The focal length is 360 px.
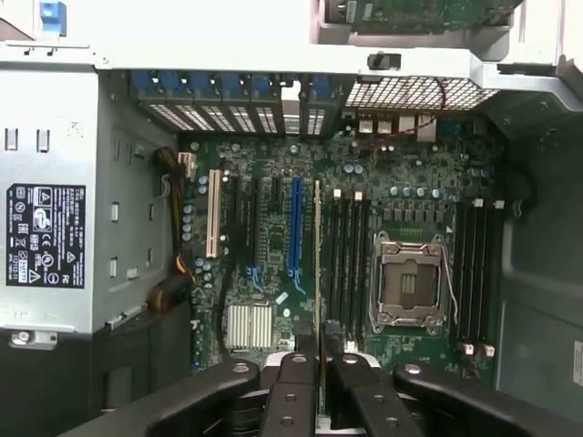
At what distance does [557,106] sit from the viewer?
0.23 metres

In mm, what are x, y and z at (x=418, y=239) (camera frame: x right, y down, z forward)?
(129, 17, 361)

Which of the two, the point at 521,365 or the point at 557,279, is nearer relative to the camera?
the point at 557,279

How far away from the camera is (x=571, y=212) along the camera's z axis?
0.27m

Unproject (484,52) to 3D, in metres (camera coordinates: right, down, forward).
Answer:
(0.202, -0.178, 0.370)

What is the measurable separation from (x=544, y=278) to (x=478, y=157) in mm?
130

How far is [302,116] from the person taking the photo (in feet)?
0.96

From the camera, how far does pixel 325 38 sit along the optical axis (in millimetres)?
355

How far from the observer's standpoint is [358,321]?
1.185 ft

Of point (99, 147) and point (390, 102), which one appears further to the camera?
point (390, 102)

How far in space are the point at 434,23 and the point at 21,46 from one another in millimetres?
332

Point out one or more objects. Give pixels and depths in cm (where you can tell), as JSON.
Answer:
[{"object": "ram", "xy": [316, 264]}, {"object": "motherboard", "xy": [273, 300], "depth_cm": 36.7}]

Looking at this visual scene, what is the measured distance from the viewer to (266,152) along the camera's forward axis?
14.34 inches

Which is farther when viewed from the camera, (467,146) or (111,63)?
(467,146)

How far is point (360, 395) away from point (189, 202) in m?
0.31

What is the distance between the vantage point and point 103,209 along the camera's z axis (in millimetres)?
233

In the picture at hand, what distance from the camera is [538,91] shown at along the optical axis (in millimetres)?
223

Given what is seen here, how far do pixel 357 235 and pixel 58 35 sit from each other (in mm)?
285
